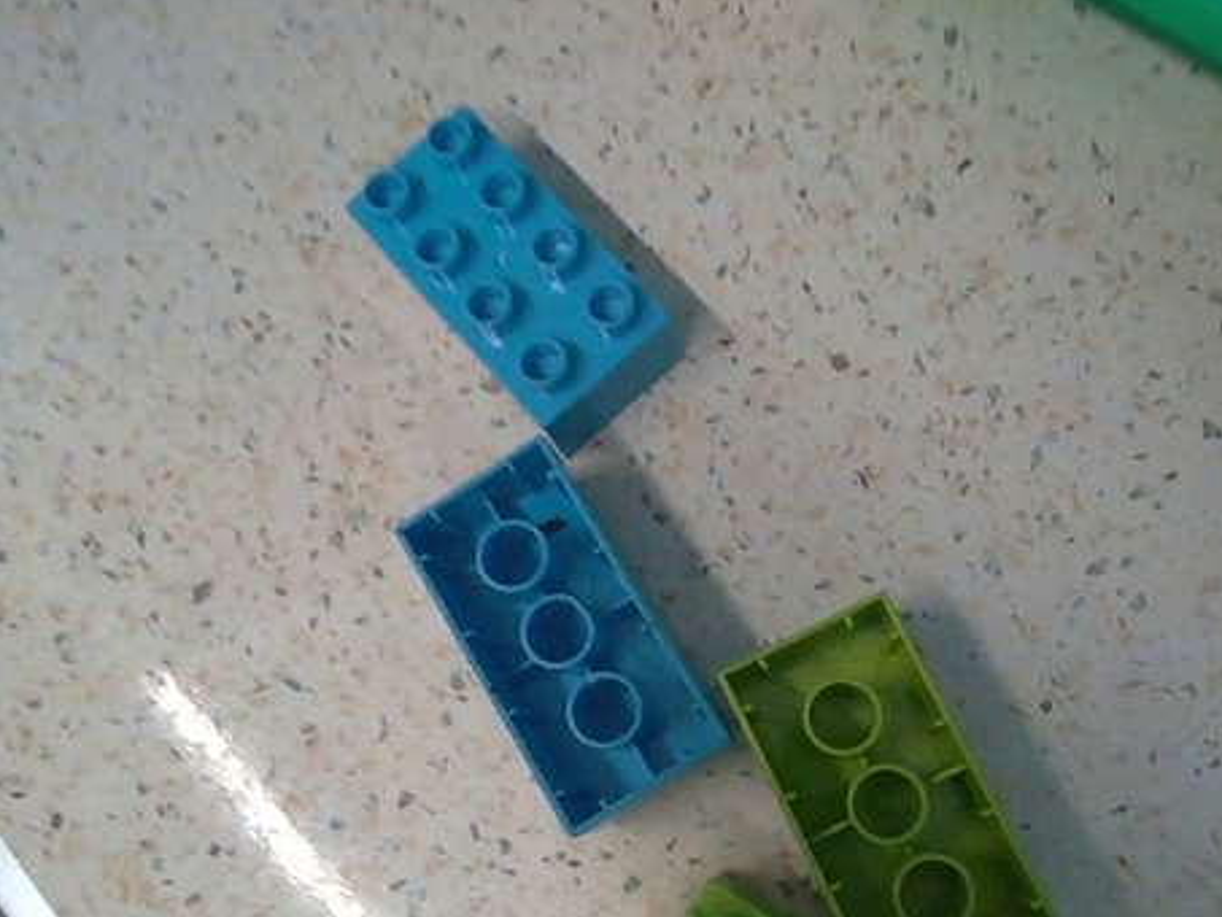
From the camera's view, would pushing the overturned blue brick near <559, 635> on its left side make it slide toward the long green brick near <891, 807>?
yes

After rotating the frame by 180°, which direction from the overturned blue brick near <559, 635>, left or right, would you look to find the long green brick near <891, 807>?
left

